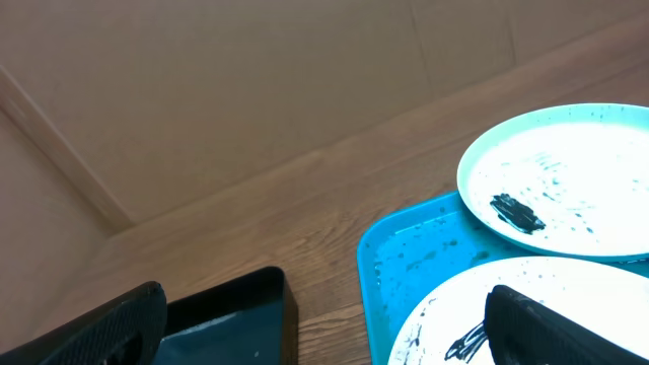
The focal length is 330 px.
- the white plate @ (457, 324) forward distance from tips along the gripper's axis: 3.8 in.
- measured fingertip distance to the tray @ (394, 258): 9.3 in.
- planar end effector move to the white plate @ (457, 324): Right by 3.7 in, then down by 4.8 in.
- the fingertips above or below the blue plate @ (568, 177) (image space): Below.
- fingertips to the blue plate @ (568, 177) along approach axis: 7.6 in.
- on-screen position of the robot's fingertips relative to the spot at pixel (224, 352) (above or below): Above.
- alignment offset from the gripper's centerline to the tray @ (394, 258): Right by 2.6 in, then down by 5.2 in.
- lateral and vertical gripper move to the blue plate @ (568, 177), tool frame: Right by 8.5 in, then down by 2.0 in.
